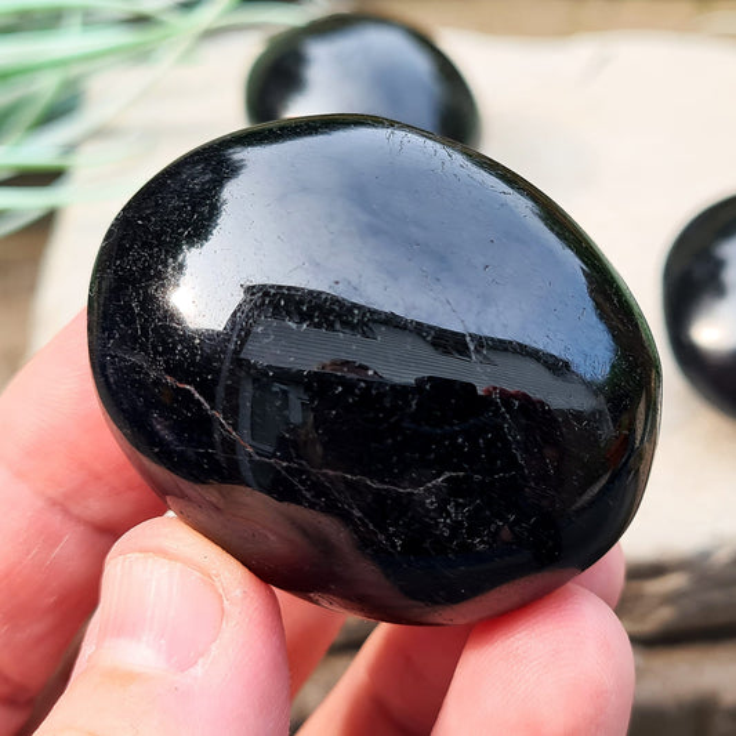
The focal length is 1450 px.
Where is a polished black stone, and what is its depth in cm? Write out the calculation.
Position in the image: (374, 369)
Opposite edges: (109, 232), (635, 506)
Size in the image = √((635 − 109)² + (506 − 232)²) = 593 px
True size ≈ 5.8 cm
Distance = focal length × true size ÷ size in the image = 1450 × 5.8 ÷ 593 = 14.2 cm
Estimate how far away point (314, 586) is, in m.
0.15
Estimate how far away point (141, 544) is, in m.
0.15
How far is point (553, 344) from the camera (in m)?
0.14
